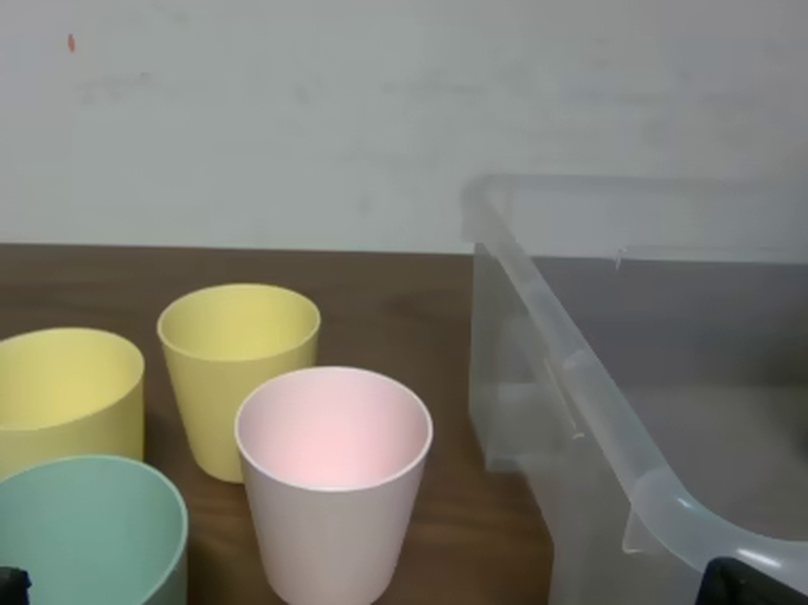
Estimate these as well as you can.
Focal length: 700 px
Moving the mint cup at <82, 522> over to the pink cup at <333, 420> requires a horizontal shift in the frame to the right.
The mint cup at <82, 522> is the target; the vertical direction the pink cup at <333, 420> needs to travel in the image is down.
